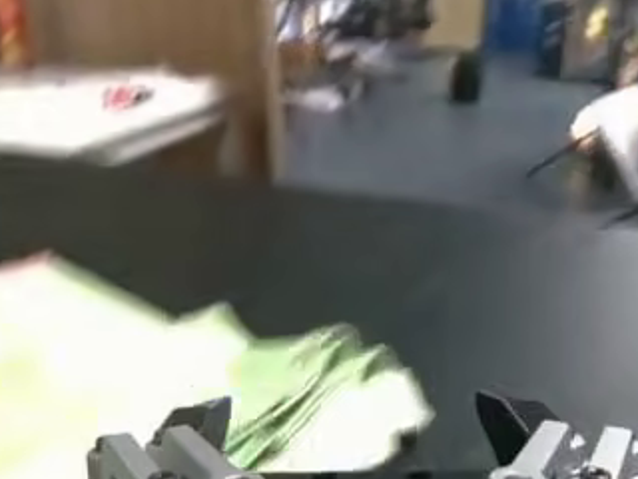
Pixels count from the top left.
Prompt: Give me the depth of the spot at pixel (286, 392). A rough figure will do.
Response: 36 cm

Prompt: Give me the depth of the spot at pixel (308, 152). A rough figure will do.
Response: 421 cm

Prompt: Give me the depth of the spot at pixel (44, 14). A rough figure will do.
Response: 156 cm

